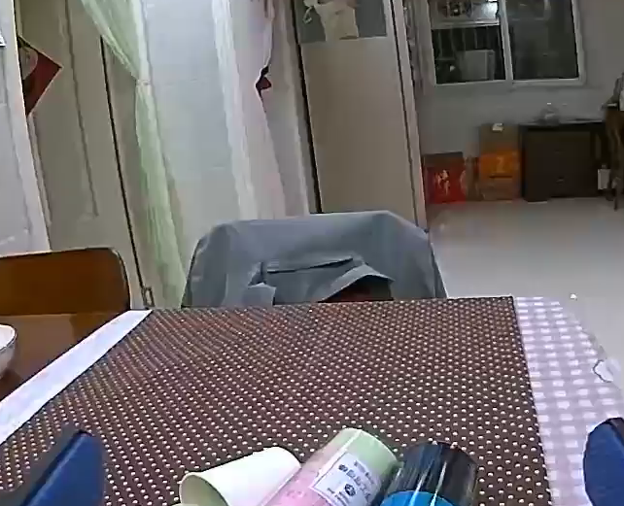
[INFO] the spot at (519,179) depth value: 479cm
[INFO] the spot at (468,2) depth estimate: 478cm
[INFO] measured depth of the spot at (463,440): 54cm
[INFO] viewer distance to the spot at (47,34): 239cm
[INFO] the spot at (123,30) camera depth: 232cm
[INFO] depth of the spot at (399,284): 115cm
[INFO] measured depth of the spot at (435,35): 493cm
[INFO] real distance the spot at (519,179) to the spot at (468,2): 162cm
